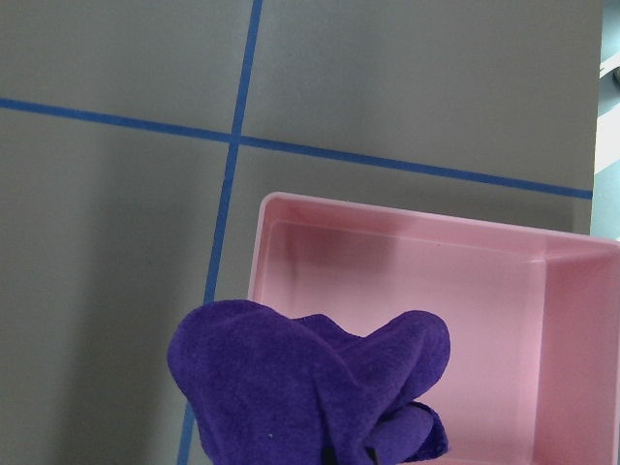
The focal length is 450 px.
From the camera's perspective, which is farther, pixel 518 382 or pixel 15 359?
pixel 518 382

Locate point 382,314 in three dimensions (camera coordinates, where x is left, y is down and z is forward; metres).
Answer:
(-0.074, 0.087, 0.465)

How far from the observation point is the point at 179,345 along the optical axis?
0.23 metres

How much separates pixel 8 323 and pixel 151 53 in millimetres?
305

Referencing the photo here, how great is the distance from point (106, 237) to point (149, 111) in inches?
5.39

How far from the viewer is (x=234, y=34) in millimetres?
482

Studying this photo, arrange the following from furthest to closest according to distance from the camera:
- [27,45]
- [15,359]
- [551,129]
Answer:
[551,129] > [27,45] > [15,359]

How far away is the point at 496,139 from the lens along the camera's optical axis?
501 millimetres

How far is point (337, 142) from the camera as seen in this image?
48.2 cm

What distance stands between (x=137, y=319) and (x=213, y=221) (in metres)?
0.12

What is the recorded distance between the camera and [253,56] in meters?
0.48

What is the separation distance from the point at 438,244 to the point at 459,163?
95 millimetres

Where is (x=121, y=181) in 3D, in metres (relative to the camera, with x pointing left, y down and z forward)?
(0.192, -0.050, 0.455)

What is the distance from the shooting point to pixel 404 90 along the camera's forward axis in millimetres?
496

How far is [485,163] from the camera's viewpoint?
49.7 centimetres

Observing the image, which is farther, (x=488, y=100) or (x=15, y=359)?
(x=488, y=100)

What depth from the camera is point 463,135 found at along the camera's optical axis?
0.50 m

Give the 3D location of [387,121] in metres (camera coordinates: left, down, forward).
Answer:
(-0.083, -0.120, 0.490)

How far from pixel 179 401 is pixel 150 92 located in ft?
1.04

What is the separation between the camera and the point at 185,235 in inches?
17.96

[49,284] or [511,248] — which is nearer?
[49,284]

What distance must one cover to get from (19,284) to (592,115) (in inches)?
25.23

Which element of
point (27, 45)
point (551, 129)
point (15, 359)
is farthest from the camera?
point (551, 129)
